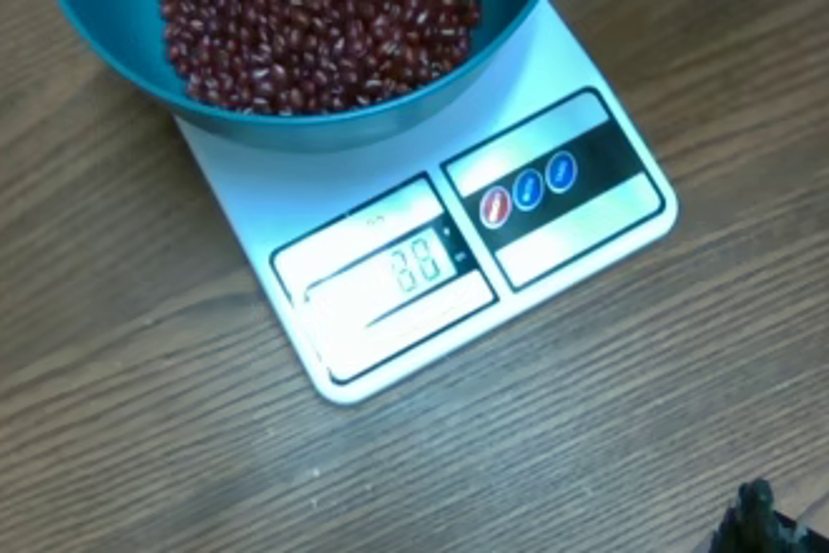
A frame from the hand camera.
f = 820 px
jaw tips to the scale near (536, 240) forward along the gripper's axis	203 millimetres.
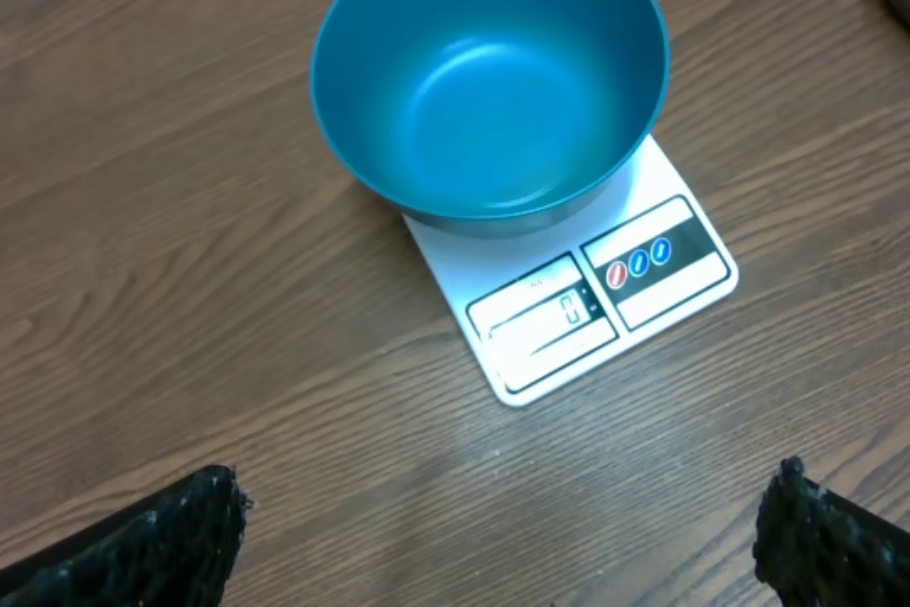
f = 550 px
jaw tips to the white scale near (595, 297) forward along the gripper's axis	203 millimetres.
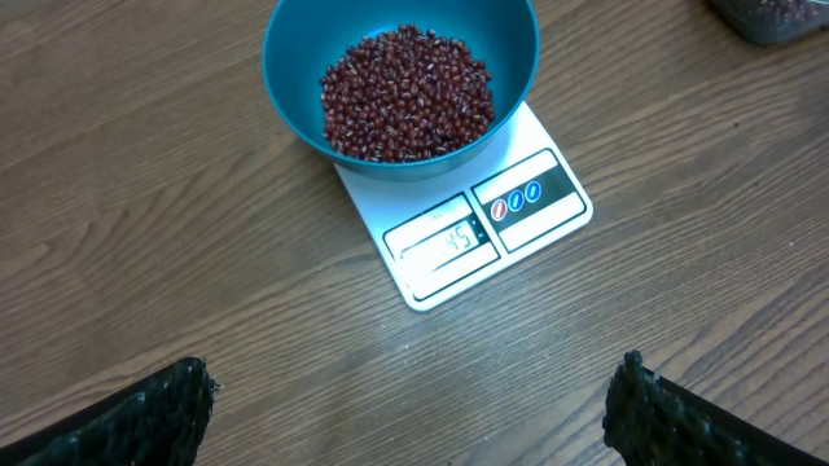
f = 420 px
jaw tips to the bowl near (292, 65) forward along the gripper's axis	230 millimetres.
